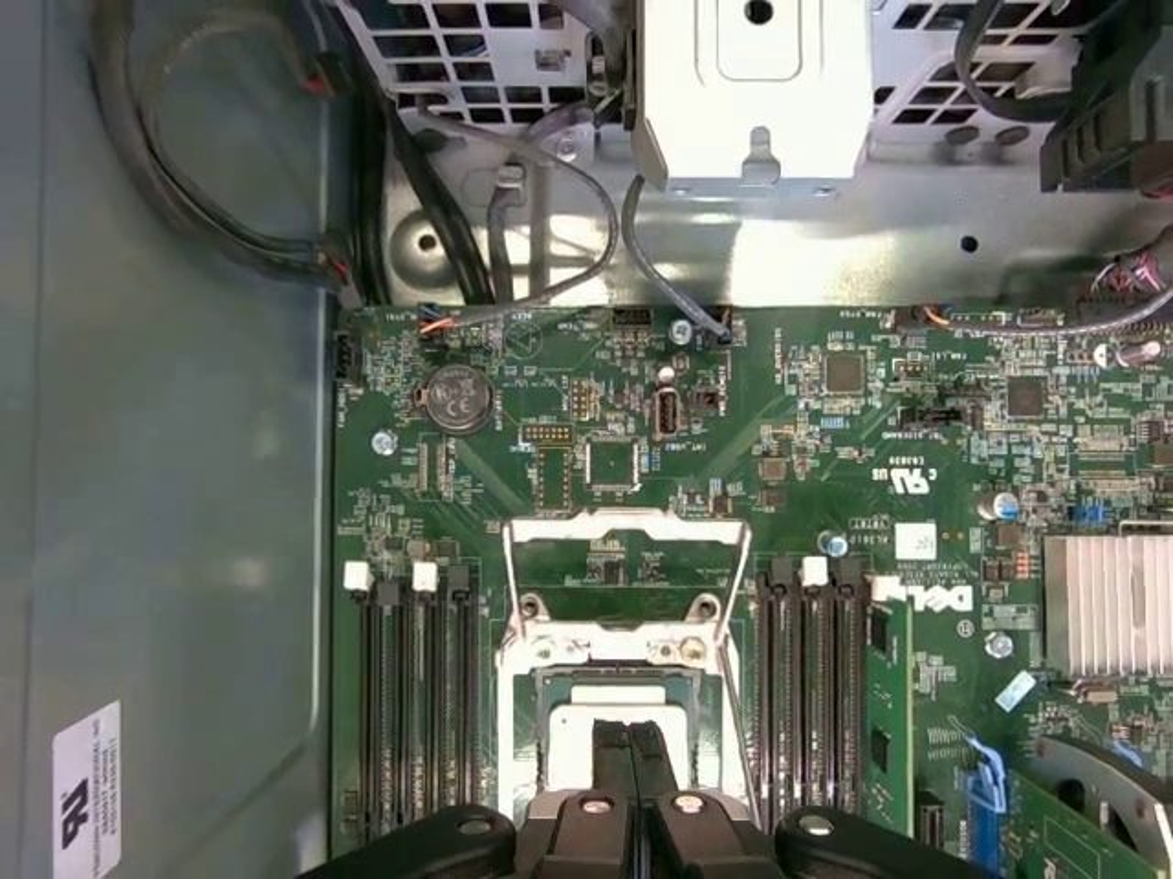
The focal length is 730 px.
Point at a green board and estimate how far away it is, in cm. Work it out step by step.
Pixel: (866, 429)
Opposite edges: (751, 790), (754, 312)
Span in the image = √((754 - 751)² + (790 - 312)²) = 478 px
Real span ≈ 15.0 cm
Distance = focal length · real span / span in the image = 730 · 15.0 / 478 = 22.9 cm
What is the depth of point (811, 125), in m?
0.15
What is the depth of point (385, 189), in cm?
25.2
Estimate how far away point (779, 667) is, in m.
0.23
